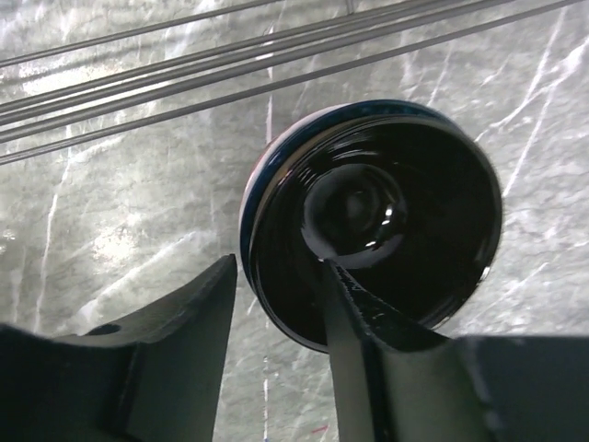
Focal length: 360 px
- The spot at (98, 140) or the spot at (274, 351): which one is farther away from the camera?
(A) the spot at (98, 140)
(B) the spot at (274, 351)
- B
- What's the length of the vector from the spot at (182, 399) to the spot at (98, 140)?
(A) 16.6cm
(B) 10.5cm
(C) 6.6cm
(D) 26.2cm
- A
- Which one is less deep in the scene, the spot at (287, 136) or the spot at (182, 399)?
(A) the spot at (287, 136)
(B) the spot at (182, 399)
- B
